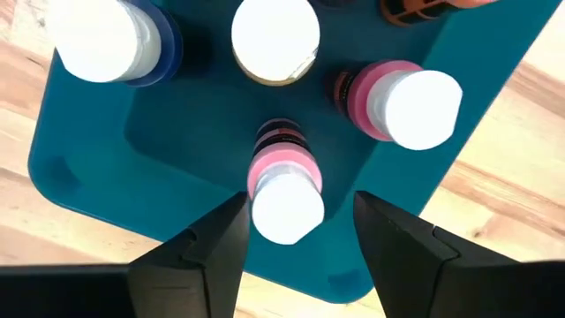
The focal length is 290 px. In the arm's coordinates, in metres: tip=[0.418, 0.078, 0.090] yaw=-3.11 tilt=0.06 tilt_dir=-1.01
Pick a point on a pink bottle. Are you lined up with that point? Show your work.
Pink bottle: pixel (285, 176)
Where the gripper would land: (309, 205)
Error right in the picture: about -0.009 m
Error up in the picture: about 0.013 m
Picture right, in the arm's axes = (cos(yaw), sin(yaw)) = (cos(-3.11), sin(-3.11)) = (-1.000, -0.032)
Picture up, in the arm's axes = (-sin(yaw), cos(yaw)) = (0.032, -1.000)
Move = error right * picture right + error up * picture up = -0.009 * (-1.000, -0.032) + 0.013 * (0.032, -1.000) = (0.009, -0.013) m
New position = tip + move = (0.418, 0.078) + (0.009, -0.013) = (0.427, 0.065) m
Length of the move = sqrt(0.009^2 + (-0.013)^2) = 0.016 m
Lined up (within 0.02 m)? 0.016 < 0.02, so yes
